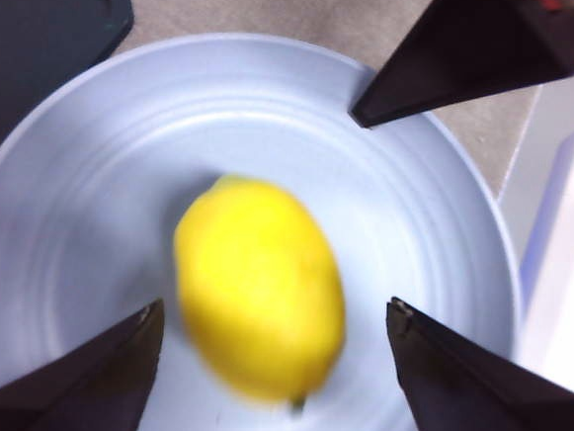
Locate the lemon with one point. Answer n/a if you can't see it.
(x=258, y=287)
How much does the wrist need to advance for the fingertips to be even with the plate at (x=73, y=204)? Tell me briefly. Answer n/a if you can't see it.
7.8 centimeters or so.
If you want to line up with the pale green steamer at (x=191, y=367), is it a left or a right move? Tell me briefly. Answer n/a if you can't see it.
n/a
